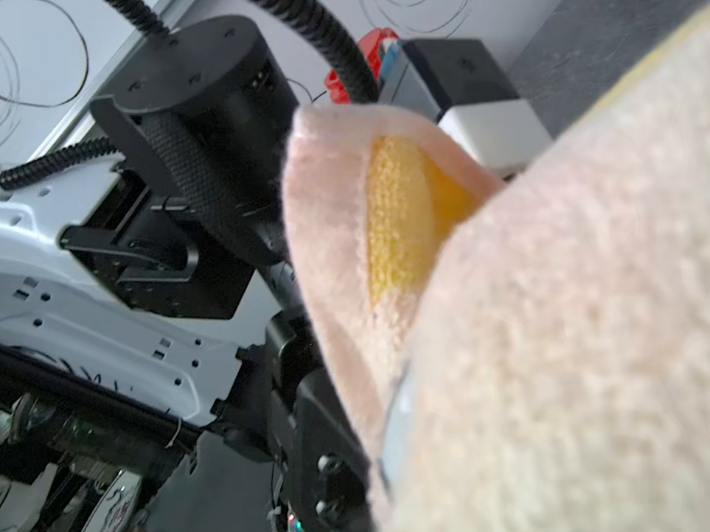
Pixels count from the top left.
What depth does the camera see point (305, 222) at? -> 8.7 cm.
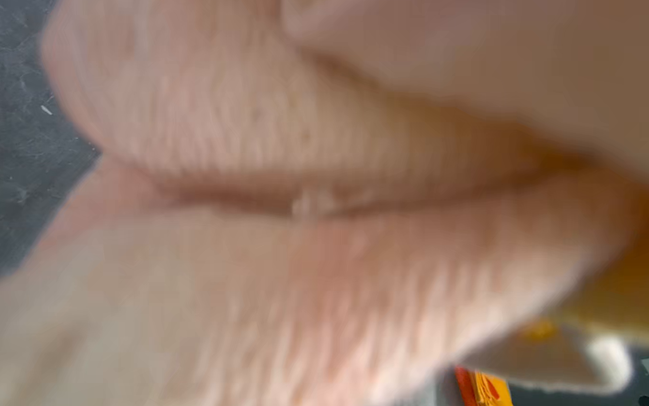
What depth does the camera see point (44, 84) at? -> 25.3 cm.
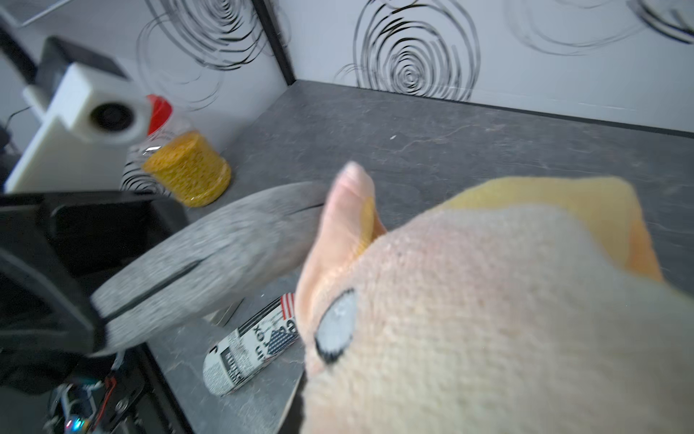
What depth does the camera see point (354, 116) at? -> 60.3 cm.
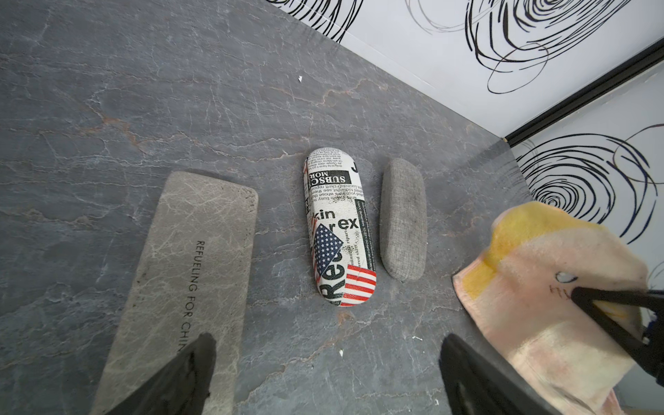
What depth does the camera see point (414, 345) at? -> 25.7 cm.
